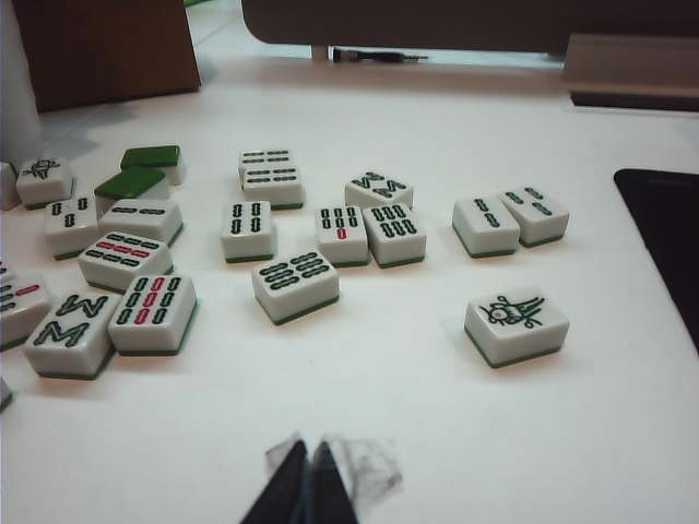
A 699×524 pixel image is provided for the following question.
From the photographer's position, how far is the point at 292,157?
1.352 ft

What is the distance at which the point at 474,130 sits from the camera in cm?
51.1

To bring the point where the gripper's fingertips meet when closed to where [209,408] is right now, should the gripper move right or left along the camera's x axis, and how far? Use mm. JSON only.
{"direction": "left", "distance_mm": 64}

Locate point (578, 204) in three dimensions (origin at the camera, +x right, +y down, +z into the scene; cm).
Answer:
(17.2, -4.6, 39.1)

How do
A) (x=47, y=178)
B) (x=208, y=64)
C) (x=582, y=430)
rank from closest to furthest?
(x=582, y=430), (x=47, y=178), (x=208, y=64)

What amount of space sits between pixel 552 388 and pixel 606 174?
0.26 metres

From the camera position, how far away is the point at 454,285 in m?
0.32

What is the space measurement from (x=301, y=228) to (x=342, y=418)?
0.553 feet

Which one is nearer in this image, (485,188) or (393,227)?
(393,227)

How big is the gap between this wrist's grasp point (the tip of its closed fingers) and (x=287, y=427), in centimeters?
14.7

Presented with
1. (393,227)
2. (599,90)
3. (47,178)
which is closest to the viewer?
(393,227)

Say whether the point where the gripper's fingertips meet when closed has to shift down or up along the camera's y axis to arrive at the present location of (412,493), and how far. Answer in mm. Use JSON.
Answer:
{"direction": "down", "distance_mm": 59}

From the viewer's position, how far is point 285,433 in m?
0.23

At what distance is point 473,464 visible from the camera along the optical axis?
0.22m

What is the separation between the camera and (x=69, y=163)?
17.98 inches

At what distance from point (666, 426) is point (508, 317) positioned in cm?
8.6

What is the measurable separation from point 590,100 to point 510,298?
1.328ft

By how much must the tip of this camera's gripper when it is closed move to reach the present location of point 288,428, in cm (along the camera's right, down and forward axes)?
(-2.4, 4.0, 13.9)

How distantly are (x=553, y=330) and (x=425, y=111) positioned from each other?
1.172 ft

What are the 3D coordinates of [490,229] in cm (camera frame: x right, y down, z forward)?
(8.7, -2.2, 32.8)

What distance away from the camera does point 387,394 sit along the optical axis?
24.8 cm

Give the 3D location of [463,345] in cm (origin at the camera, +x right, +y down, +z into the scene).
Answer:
(5.8, 4.5, 27.4)

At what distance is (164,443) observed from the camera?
8.97 inches

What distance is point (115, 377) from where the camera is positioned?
0.26m

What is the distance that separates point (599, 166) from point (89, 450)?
435mm

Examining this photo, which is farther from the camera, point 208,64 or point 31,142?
point 208,64

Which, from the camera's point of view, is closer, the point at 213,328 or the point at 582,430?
the point at 582,430
